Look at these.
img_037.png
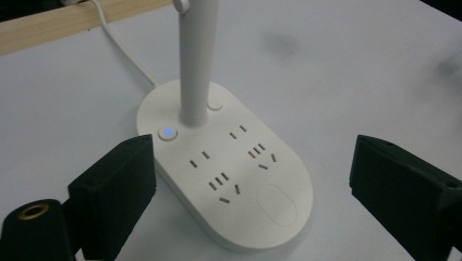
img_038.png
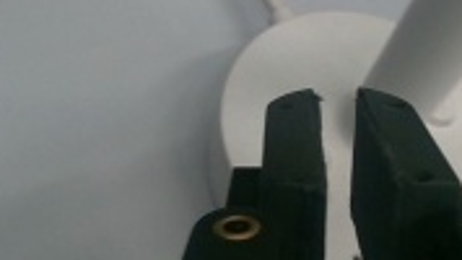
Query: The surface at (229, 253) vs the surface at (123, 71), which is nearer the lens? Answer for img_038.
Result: surface at (229, 253)
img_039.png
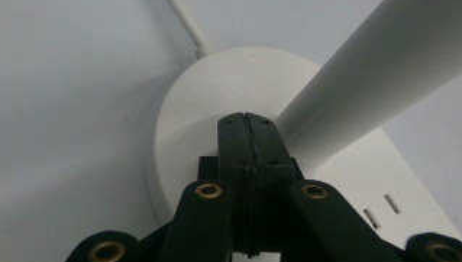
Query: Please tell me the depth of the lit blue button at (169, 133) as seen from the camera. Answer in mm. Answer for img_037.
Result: 201
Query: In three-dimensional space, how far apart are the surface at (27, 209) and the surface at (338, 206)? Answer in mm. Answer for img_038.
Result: 95
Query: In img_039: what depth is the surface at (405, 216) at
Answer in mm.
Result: 125
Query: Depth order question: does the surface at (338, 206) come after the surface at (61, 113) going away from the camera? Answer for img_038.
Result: no
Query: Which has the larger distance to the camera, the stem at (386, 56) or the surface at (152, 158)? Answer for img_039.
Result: surface at (152, 158)
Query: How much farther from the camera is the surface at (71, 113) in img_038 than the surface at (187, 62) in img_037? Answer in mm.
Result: 47
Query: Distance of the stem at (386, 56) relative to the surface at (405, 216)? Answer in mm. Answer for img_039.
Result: 84
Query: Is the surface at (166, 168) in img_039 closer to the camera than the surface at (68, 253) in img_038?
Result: yes
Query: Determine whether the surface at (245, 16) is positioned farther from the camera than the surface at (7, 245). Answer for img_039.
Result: yes
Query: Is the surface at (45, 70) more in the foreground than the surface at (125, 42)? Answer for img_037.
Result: yes
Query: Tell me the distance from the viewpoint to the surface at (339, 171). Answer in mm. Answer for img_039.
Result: 124
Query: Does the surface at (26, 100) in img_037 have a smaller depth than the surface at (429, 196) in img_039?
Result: no
